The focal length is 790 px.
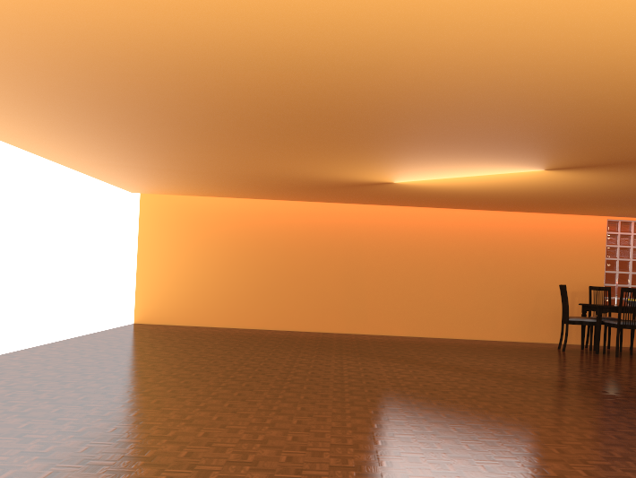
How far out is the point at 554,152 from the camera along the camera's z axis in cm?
556

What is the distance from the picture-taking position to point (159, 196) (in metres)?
10.8

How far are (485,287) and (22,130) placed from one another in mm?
6654

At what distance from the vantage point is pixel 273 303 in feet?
35.2

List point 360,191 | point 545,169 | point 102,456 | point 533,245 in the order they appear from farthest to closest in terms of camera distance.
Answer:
point 533,245
point 360,191
point 545,169
point 102,456

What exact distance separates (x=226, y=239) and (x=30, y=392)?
6125 mm

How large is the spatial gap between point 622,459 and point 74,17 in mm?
3004

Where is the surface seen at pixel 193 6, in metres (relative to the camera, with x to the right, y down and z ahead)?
(-0.44, -0.83, 2.90)

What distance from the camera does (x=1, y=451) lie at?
3.24m

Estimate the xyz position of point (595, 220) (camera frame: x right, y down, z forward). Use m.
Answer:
(3.75, -0.26, 10.65)

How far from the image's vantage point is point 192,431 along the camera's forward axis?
3.79 metres

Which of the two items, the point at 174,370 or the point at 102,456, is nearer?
the point at 102,456

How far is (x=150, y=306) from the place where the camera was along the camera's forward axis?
424 inches

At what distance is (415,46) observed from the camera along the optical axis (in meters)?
3.22

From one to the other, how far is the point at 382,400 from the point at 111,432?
74.8 inches

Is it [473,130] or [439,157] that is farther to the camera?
[439,157]

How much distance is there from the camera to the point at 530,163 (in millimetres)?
6119

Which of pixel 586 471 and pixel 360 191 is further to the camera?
pixel 360 191

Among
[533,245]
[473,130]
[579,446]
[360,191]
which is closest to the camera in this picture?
[579,446]

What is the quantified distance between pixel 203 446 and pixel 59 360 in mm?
3207

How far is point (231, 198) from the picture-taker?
1080cm

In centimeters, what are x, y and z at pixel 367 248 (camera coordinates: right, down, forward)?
(67, 13, 1071)

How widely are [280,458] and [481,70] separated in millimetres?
1894
